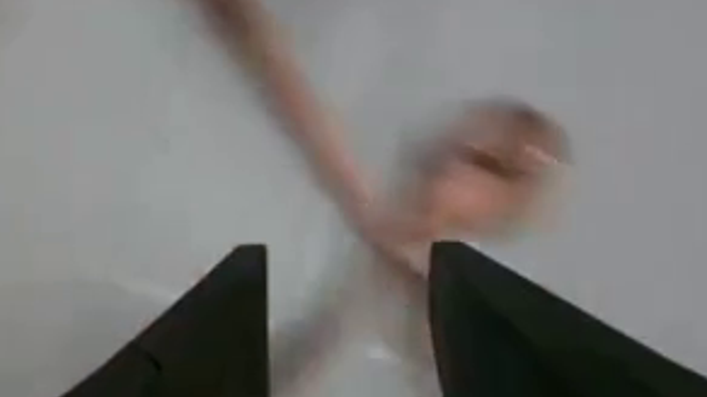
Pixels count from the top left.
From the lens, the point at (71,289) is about 8.3 in away.
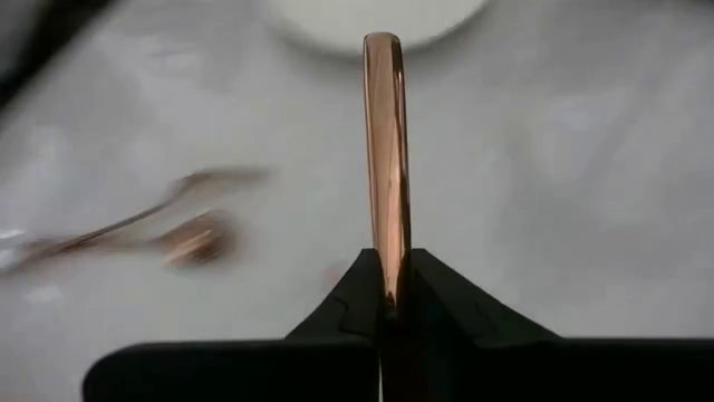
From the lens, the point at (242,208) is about 9.7 in away.
